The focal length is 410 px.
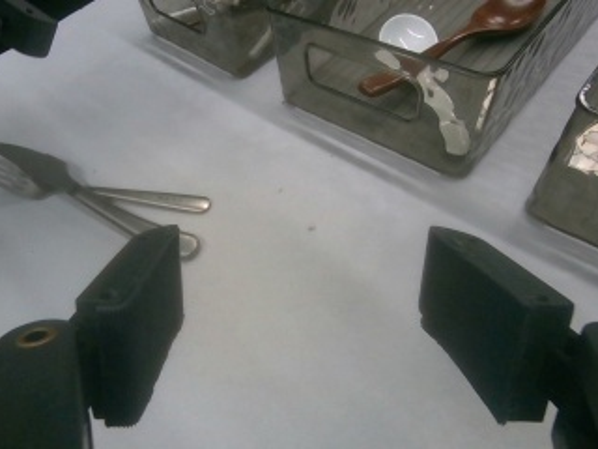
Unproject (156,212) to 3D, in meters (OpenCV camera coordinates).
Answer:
(-0.099, -0.008, 0.273)

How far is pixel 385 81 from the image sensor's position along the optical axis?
28.3 centimetres

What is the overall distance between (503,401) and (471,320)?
0.59 inches

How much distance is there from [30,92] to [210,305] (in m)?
0.312

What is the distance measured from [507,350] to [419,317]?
14.4 cm

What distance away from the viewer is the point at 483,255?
86mm

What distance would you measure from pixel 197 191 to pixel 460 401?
0.199m

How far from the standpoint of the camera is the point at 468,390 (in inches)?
7.57

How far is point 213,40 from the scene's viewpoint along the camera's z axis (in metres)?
0.330

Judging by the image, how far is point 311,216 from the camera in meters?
0.257

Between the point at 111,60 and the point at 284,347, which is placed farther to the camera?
the point at 111,60

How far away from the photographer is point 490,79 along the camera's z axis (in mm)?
199

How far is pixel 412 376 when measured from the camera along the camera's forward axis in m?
0.198

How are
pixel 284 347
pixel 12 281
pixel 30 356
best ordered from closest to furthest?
pixel 30 356
pixel 284 347
pixel 12 281

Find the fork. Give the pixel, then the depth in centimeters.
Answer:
[10, 173], 30.7 centimeters

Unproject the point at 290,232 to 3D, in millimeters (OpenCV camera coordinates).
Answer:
(-6, 5, 252)

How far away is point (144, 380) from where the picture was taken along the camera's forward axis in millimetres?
73

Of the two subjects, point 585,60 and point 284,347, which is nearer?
point 284,347
